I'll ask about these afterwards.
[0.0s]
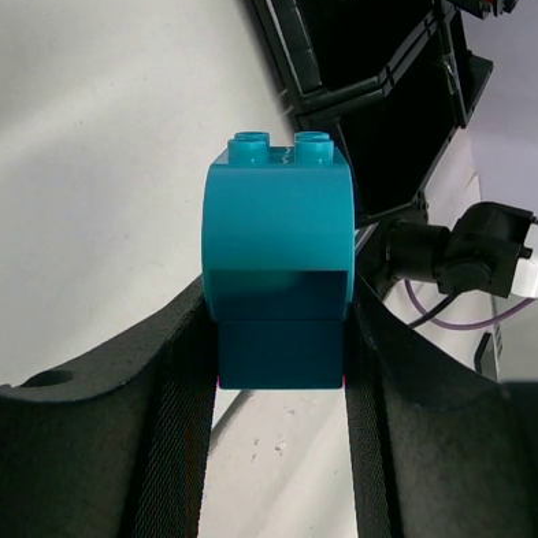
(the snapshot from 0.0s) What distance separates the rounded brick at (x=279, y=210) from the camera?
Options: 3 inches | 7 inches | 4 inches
4 inches
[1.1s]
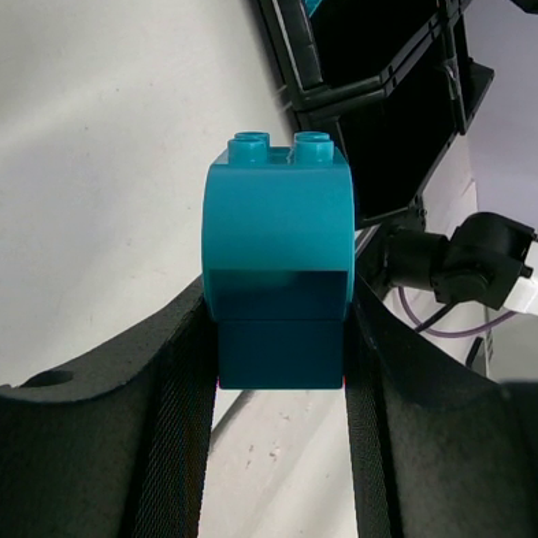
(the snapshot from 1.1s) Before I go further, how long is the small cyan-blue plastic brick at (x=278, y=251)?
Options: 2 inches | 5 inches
2 inches
